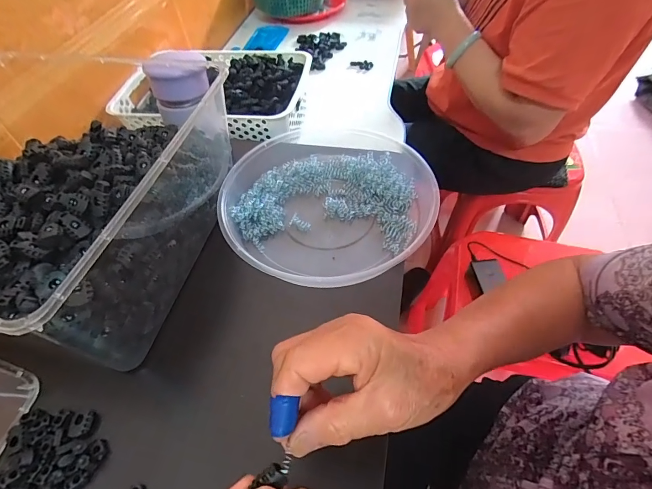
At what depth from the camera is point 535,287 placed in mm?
310

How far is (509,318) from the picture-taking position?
0.276 m

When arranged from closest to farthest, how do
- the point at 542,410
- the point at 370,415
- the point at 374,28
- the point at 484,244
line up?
the point at 370,415 < the point at 542,410 < the point at 484,244 < the point at 374,28

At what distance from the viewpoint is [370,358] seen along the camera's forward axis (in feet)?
0.658

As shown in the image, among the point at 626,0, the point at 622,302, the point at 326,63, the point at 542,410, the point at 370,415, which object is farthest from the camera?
the point at 326,63

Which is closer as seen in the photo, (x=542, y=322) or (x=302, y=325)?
(x=542, y=322)

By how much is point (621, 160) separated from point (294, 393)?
2139 mm

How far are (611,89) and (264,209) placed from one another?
2.185ft

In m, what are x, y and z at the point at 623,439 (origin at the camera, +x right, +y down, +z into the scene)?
(0.189, 0.124, 0.238)

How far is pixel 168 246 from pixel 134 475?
224 mm

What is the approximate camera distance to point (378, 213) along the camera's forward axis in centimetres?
41.7

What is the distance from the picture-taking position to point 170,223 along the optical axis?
0.324 meters

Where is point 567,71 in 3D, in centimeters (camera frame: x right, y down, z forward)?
(34.2, -24.6, 52.0)

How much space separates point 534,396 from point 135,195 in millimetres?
435

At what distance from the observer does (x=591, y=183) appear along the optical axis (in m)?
1.781

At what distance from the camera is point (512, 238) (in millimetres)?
741

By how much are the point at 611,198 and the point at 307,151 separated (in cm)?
185.1

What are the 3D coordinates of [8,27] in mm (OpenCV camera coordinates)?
(-384, -263, 432)

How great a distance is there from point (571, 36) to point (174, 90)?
0.535 meters

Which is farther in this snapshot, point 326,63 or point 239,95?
point 326,63

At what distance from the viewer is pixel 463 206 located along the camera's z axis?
1026mm

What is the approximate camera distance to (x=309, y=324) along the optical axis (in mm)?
539

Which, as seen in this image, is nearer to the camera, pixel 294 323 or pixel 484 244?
pixel 294 323
